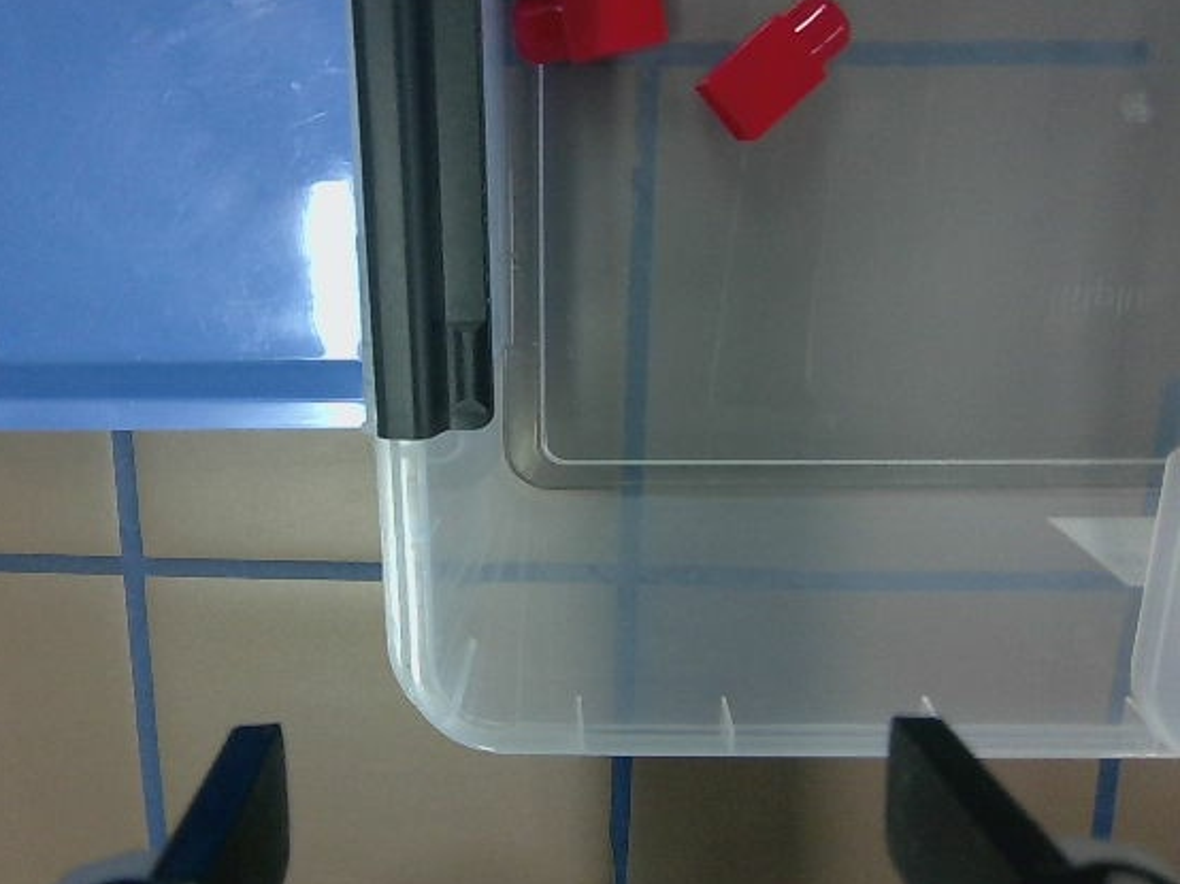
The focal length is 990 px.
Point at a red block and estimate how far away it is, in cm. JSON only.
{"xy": [776, 69], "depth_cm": 37.6}
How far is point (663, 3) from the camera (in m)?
0.41
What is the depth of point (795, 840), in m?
0.50
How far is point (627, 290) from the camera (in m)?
0.44
